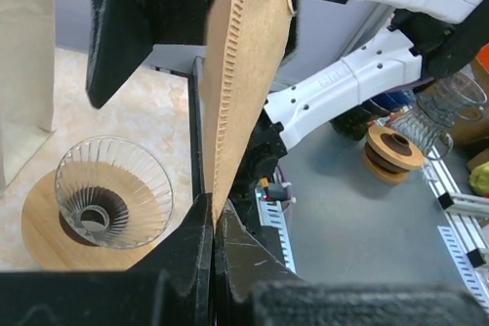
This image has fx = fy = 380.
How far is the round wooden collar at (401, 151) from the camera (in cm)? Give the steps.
True span ≈ 11.9 cm
Opposite edges: (367, 132), (423, 164)
Span in pixels = √((423 - 367)² + (164 - 132)²) = 64 px
Depth = focal length · true span / span in pixels = 380 · 11.9 / 64 = 70.7 cm
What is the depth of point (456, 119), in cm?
76.6
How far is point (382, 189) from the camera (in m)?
0.73
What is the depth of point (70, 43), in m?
0.73
